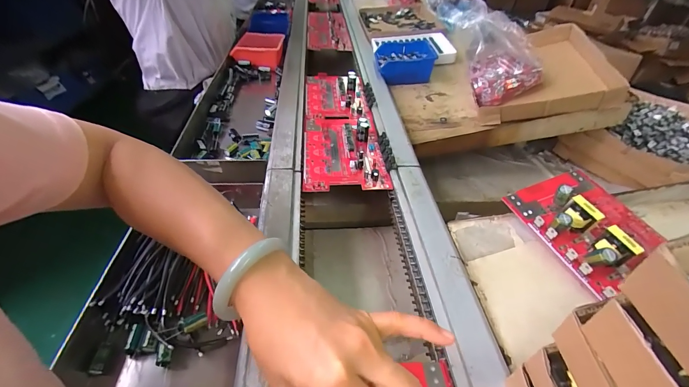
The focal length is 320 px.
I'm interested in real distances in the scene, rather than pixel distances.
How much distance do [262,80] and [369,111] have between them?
367 millimetres

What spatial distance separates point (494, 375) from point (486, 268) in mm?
124

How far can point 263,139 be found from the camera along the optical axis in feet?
2.008

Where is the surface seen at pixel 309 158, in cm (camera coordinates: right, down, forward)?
(-5.6, -5.6, 50.7)

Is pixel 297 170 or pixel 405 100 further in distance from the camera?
pixel 405 100

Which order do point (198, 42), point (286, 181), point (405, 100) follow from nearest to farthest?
point (286, 181), point (405, 100), point (198, 42)

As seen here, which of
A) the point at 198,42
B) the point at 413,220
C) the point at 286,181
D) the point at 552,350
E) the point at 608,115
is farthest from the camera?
the point at 198,42

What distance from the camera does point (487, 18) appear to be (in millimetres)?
622

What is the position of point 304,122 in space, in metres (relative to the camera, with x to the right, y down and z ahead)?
(-0.074, -0.131, 0.586)

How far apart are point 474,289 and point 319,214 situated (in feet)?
1.058

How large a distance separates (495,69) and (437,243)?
45.1 cm

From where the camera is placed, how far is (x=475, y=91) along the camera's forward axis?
2.088ft

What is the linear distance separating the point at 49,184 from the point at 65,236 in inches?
37.66

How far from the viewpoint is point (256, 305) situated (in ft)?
0.714

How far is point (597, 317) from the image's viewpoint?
0.172 m

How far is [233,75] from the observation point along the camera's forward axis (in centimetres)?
82.3

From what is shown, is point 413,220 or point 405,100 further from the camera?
point 405,100

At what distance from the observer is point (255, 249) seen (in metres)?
0.239

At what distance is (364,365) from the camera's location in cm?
19.0

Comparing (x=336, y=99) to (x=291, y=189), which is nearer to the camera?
(x=291, y=189)

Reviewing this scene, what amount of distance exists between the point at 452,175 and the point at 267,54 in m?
0.581

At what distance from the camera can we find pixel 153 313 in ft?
1.063

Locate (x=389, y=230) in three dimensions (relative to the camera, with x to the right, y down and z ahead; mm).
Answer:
(75, 62, 529)
